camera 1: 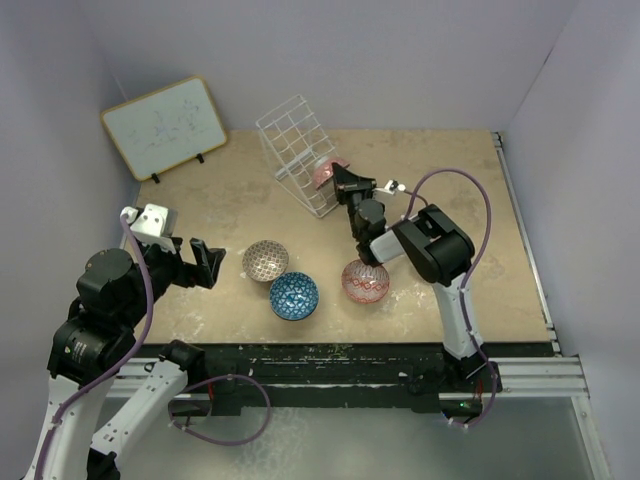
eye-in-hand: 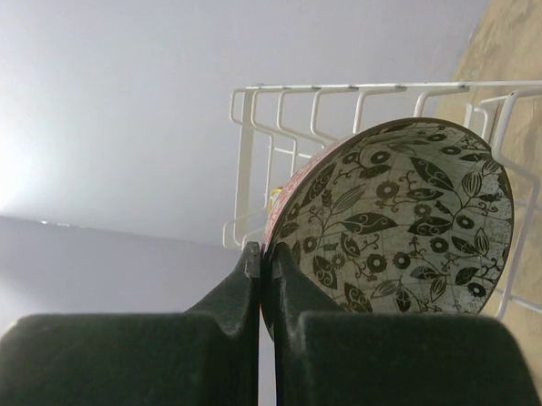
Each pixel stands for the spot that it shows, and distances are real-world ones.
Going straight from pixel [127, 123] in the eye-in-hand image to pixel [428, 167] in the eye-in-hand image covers 48 centimeters.
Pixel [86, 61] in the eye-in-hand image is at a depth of 45 centimeters.
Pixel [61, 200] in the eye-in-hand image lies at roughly 76 centimeters from the camera.
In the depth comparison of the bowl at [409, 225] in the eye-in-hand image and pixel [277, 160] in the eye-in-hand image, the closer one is the bowl at [409, 225] in the eye-in-hand image.
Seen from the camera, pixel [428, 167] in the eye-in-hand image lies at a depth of 16 centimeters.
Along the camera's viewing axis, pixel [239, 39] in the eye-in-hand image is 39 centimeters out.
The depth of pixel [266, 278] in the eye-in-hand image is 11 centimeters.
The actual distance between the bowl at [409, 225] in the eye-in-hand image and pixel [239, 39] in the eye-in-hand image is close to 31 centimeters.
